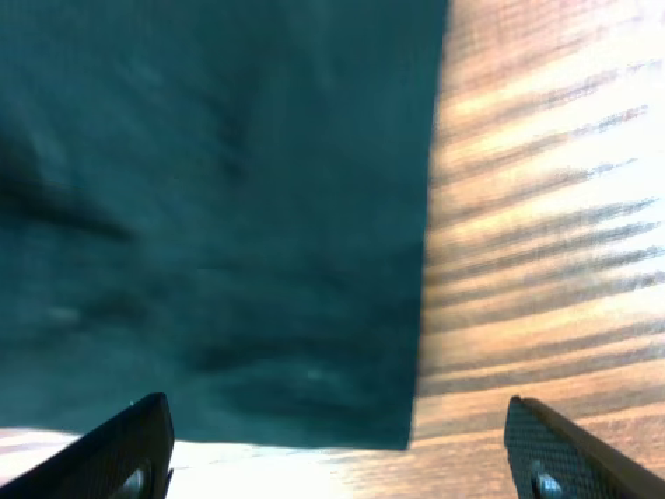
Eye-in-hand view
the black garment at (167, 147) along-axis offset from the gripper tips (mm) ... 23
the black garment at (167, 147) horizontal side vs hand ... left
